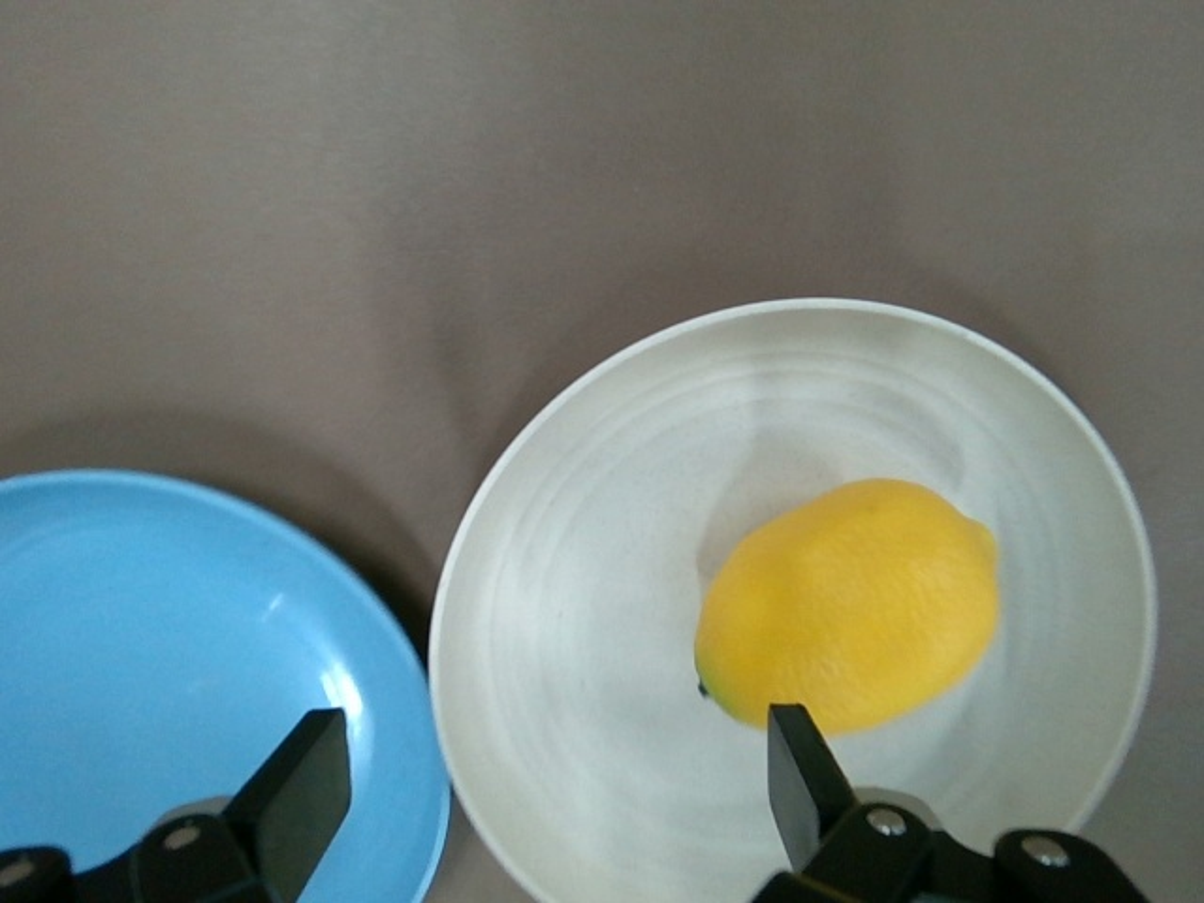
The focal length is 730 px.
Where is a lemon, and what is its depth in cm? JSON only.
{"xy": [851, 610], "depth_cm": 18.0}
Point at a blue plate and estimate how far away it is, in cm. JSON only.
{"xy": [177, 621], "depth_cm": 23.4}
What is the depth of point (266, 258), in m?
0.22
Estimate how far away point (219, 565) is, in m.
0.23
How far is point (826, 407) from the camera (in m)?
0.22
